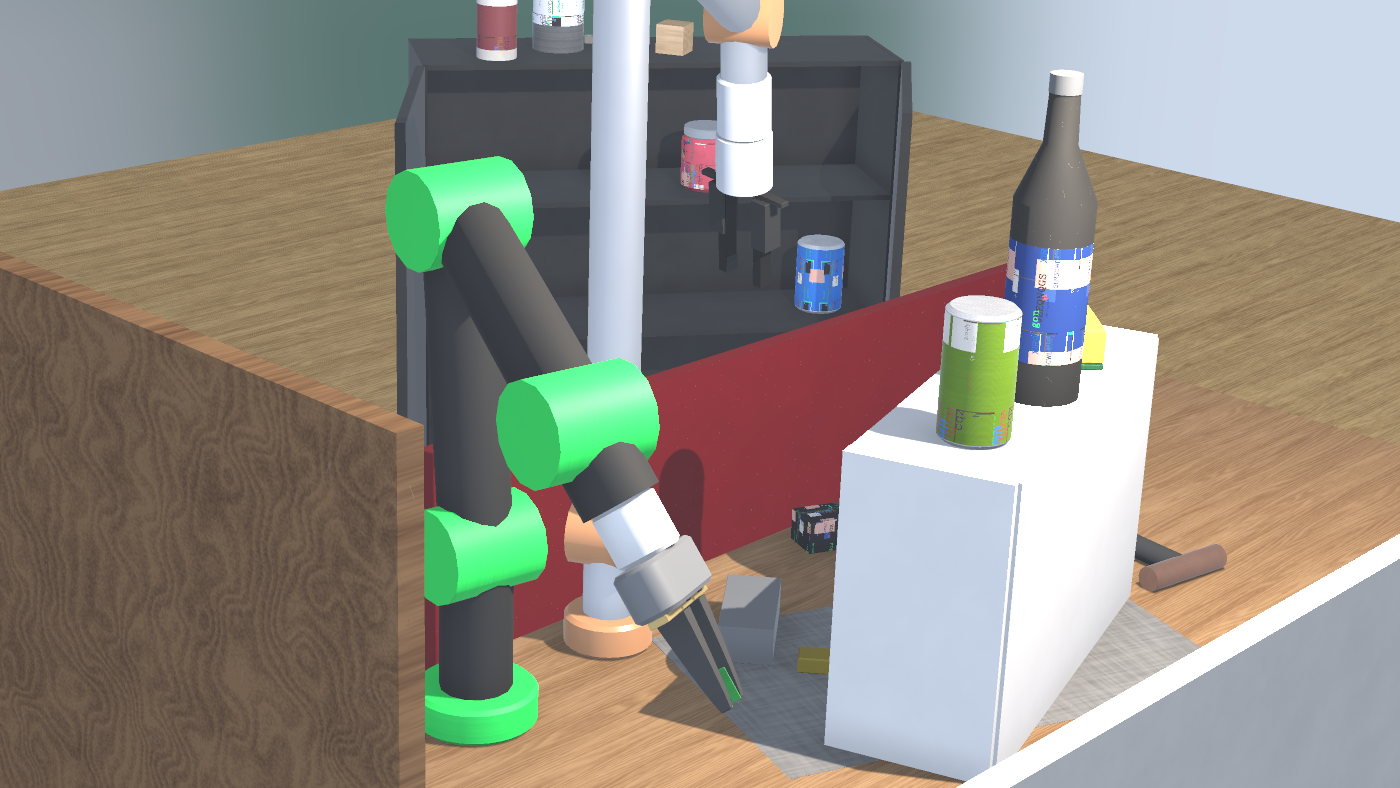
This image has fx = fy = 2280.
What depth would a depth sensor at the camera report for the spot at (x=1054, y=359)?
Around 2.07 meters
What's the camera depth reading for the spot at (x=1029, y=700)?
Around 2.07 meters
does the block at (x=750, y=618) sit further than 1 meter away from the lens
Yes
